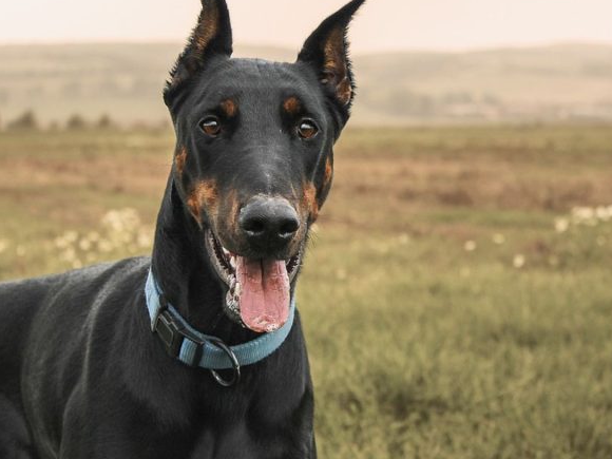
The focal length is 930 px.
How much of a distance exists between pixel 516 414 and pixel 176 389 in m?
3.04

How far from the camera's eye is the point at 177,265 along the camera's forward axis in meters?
2.95

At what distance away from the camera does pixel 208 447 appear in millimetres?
2876

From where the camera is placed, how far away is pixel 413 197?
841 inches

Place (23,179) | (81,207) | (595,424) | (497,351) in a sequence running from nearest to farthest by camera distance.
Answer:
(595,424) → (497,351) → (81,207) → (23,179)

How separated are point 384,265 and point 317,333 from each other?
3.69 m

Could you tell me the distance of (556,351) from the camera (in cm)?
671

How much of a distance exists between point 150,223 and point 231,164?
39.0ft

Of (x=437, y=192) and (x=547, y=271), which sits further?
(x=437, y=192)

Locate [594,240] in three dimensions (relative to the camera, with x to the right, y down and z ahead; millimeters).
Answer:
(3702, 135, 11821)

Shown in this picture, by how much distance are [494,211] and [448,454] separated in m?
12.9

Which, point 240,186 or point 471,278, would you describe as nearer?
point 240,186

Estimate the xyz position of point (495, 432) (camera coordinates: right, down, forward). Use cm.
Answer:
(107, 115, 522)

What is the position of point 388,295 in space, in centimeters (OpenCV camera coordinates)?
(77, 61, 853)

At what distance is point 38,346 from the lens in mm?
3424

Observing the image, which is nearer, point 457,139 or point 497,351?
point 497,351

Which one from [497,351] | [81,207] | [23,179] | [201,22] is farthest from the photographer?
[23,179]

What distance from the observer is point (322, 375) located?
6.06 m

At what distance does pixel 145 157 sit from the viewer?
118 feet

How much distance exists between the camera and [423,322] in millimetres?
7504

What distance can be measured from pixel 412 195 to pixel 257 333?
62.5 feet

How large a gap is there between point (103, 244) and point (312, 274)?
2235 millimetres

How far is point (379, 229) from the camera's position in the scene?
15.4 m
